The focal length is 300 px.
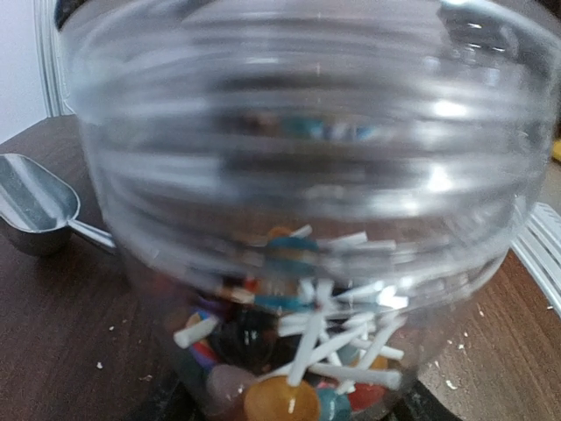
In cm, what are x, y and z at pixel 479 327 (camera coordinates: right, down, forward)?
(10.9, 6.1, 13.6)

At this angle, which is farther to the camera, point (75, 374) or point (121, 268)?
point (121, 268)

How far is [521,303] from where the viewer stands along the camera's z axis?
149mm

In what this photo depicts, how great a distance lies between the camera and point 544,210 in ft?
0.849

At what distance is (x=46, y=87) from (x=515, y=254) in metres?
0.830

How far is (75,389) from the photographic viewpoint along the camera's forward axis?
92mm

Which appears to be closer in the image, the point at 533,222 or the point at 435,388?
the point at 435,388

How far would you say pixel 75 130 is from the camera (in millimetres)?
373

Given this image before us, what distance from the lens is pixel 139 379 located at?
104 mm

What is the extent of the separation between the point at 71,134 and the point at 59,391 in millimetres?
407

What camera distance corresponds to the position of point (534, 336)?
0.416ft

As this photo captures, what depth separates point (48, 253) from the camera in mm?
145

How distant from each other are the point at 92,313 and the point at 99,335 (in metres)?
0.016

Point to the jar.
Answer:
(298, 149)

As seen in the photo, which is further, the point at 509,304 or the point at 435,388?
the point at 509,304

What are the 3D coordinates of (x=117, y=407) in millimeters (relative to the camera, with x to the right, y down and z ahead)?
(-70, 78, 91)

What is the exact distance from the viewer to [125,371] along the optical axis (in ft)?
0.346

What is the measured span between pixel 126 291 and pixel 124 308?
1.2 centimetres
